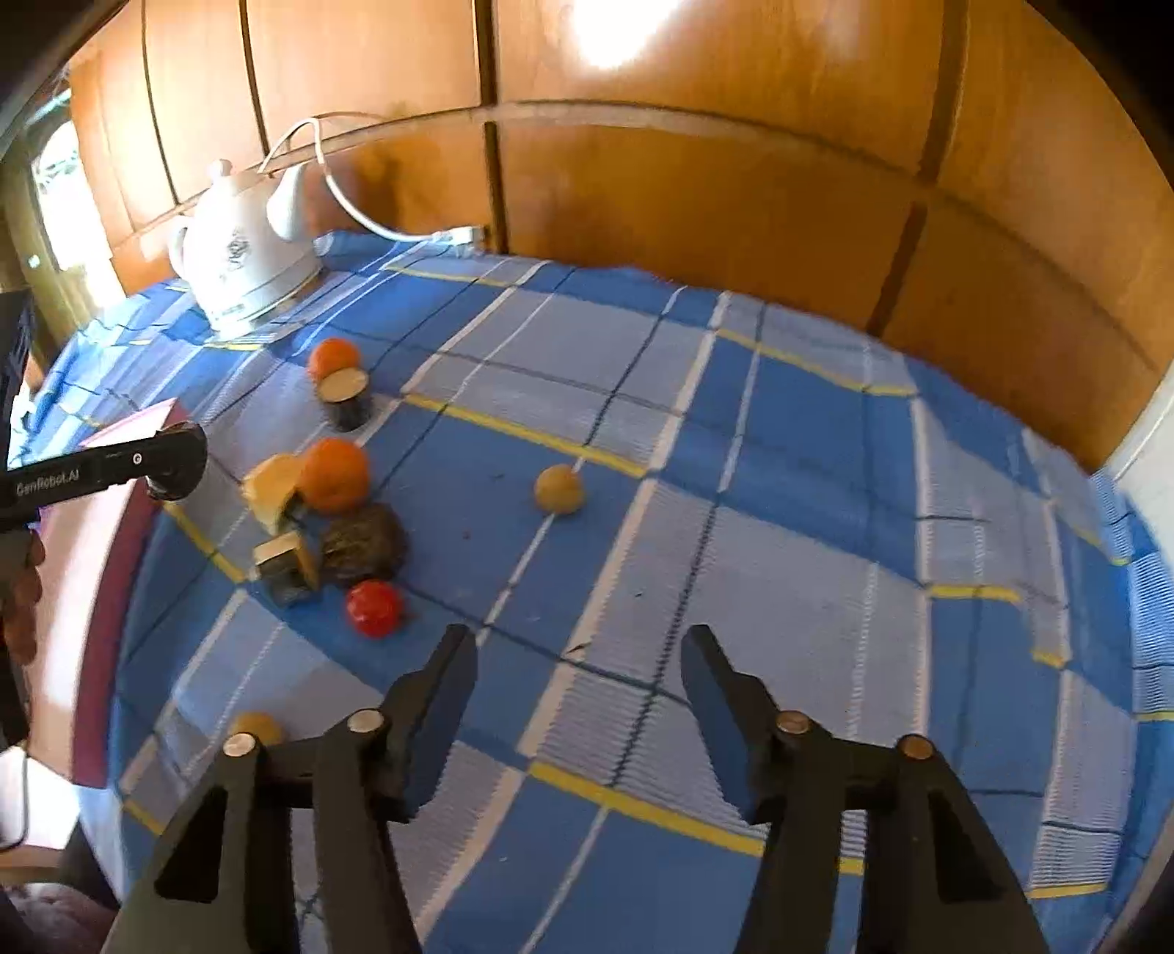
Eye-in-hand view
[request] From which side should air be blown at the red tomato @ 373,601 to move it away from the photo's middle, left or right?
[reply] right
[request] If the image is turned a quarter turn counterclockwise, does the tan round fruit @ 556,488 end up higher or lower than the white ceramic kettle @ 242,253?
[reply] higher
[request] Pulled directly away from the camera, would the red tomato @ 373,601 lead the way ahead of the white ceramic kettle @ 242,253?
[reply] no
[request] If you cropped rows off the bottom of the photo one at a time, which of the tan round fruit @ 556,488 or the white ceramic kettle @ 242,253 would disappear first?
[reply] the tan round fruit
[request] So that the arms' paths don't cross, which object should the left-hand arm in the image handle, the tan round fruit @ 556,488 or the red tomato @ 373,601?
[reply] the red tomato
[request] Which statement about distance from the camera is true: the white ceramic kettle @ 242,253 is nearer or the red tomato @ 373,601 is nearer?
[reply] the red tomato is nearer
